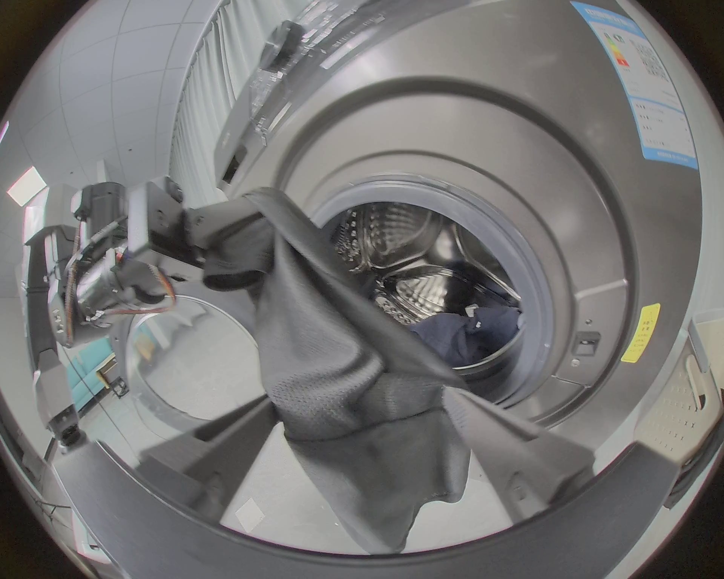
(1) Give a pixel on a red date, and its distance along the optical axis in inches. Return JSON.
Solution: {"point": null, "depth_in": null}
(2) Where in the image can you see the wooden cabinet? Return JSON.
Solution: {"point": null}
